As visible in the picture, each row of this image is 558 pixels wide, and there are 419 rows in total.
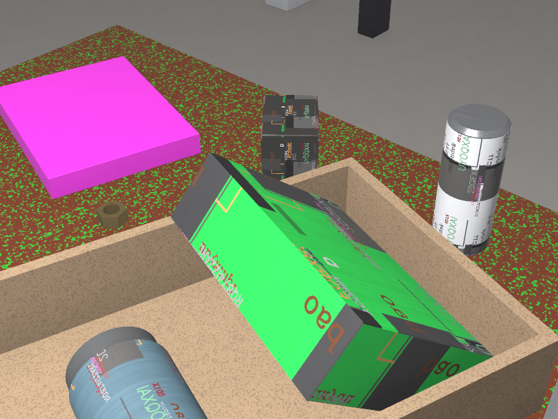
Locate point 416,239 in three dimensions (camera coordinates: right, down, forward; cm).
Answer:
(11.3, 2.5, 64.8)

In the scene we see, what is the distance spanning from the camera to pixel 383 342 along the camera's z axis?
0.48 meters

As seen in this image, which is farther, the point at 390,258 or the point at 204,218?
the point at 390,258

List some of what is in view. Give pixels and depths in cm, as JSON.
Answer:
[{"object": "can", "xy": [471, 175], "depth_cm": 66.8}, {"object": "nut", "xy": [112, 214], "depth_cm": 75.7}, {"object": "box", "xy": [320, 290], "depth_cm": 49.0}]

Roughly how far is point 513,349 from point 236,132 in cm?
45.9

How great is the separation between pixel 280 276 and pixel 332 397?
8.5cm

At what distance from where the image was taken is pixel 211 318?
0.66 m

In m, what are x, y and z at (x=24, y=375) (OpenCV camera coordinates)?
(-0.196, 0.128, 0.612)

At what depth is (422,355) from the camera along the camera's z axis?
51.2 centimetres

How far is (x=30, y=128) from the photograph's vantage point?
860 mm

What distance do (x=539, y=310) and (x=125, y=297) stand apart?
34.9cm

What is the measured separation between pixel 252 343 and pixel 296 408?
7.4 centimetres

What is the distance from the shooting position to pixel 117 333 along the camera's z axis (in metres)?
0.55

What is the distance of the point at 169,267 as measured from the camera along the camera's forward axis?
0.67 metres

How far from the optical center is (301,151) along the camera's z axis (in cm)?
75.3

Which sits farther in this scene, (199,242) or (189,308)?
(189,308)

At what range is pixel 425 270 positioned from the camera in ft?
2.13

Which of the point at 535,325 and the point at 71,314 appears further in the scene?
the point at 71,314
